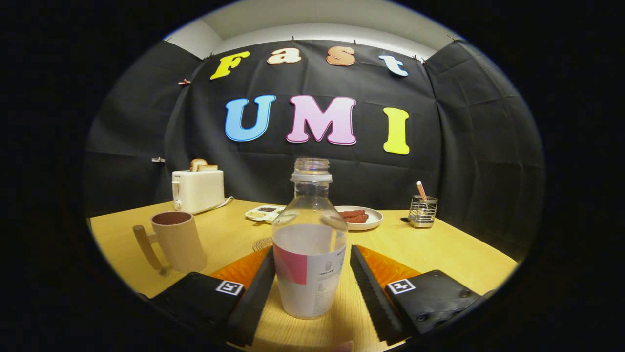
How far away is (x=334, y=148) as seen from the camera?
74.2 centimetres

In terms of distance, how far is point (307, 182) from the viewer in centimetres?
11.9

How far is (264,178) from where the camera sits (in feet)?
2.518

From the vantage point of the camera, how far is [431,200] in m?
0.396

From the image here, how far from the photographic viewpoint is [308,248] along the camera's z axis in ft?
0.334

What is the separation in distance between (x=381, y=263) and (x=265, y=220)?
1.245 ft

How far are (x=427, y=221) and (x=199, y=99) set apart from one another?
4.896ft

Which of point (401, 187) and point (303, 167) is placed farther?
point (401, 187)

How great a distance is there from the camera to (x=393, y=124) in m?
0.722

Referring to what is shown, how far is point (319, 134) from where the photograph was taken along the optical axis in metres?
0.739

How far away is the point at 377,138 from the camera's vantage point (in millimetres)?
731

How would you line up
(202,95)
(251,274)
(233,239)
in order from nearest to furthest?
(251,274) < (233,239) < (202,95)

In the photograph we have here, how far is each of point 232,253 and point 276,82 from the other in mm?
944

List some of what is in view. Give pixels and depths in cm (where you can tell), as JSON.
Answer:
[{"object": "wooden table", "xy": [439, 244], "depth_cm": 28.2}, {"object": "round coaster", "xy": [262, 244], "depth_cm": 27.6}, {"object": "small white tray", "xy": [263, 214], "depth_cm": 46.3}, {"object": "beige cup", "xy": [178, 240]}, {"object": "white toaster", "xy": [198, 190], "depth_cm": 43.7}, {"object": "wire holder", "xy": [423, 211]}]

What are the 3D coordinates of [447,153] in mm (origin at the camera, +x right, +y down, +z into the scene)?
(755, -193, 683)

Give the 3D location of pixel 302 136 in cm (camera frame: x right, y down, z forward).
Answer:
(-6.8, -25.5, 74.3)

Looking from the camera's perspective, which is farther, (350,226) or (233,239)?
(350,226)

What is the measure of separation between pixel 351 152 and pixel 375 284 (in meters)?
0.718
